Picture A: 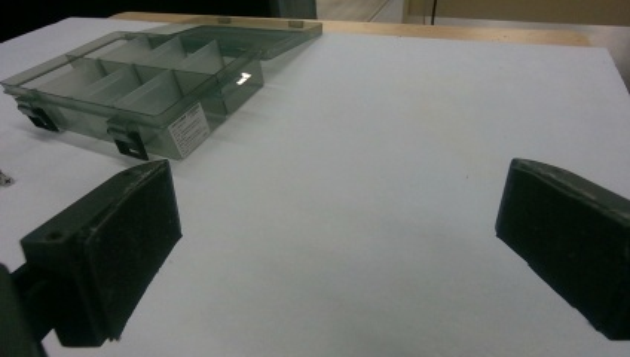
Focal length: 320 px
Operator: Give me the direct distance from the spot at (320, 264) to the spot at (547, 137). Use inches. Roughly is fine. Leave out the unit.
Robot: 7
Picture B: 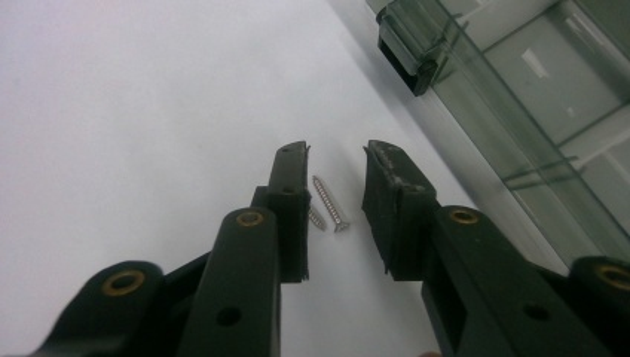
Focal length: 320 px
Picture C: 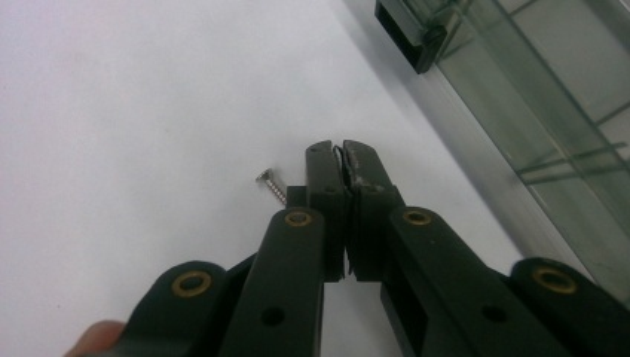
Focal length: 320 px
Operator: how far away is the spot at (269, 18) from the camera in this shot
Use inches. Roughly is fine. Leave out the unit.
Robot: 5
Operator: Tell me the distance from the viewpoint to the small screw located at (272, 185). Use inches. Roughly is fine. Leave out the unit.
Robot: 4
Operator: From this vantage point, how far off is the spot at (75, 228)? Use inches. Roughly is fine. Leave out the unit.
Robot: 5
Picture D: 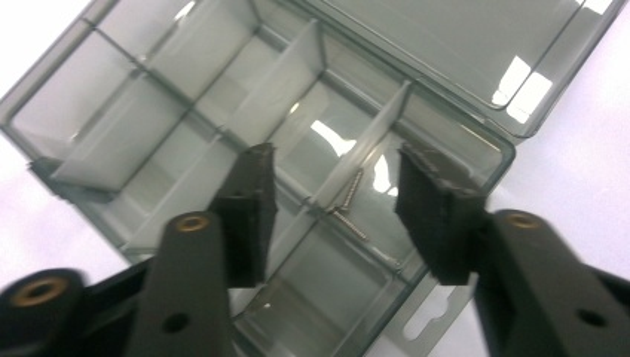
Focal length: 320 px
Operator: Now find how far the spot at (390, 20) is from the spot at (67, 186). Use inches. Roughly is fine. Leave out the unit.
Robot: 7
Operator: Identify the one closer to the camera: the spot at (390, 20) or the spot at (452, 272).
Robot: spot at (452, 272)
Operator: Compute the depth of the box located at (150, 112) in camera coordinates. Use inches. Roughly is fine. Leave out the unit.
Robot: 6
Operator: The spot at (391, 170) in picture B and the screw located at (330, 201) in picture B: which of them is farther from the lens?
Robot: screw located at (330, 201) in picture B
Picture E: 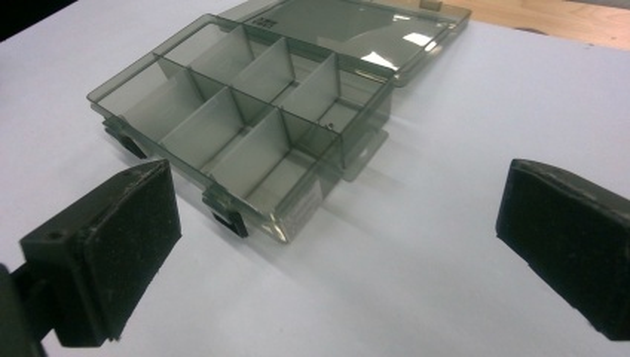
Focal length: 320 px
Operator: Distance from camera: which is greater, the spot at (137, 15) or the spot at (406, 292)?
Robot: spot at (137, 15)
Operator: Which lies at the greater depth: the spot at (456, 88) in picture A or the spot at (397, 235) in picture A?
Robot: spot at (456, 88) in picture A
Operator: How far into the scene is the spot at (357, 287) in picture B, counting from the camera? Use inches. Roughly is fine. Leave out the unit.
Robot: 5
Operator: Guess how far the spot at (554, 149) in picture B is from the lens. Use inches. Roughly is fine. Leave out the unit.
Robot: 3
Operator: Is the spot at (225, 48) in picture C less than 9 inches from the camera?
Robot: Yep.
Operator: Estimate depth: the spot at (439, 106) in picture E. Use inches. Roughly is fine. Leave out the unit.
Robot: 10
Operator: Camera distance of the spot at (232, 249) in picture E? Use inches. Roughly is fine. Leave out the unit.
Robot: 8
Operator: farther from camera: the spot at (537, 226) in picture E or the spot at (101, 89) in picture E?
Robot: spot at (101, 89) in picture E
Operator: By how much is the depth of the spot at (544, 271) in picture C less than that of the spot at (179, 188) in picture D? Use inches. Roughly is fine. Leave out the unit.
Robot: 3
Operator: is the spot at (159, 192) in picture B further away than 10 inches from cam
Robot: Nope.
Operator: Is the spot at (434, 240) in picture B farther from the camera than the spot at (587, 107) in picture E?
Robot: Nope.
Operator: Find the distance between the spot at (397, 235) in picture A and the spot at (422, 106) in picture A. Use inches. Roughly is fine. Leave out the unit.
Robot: 5
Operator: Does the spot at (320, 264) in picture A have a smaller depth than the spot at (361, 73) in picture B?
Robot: Nope.
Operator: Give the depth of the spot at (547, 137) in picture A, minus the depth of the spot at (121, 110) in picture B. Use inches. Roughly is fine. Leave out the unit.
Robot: 3
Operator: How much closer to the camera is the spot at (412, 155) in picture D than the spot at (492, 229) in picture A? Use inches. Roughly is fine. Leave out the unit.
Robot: 3
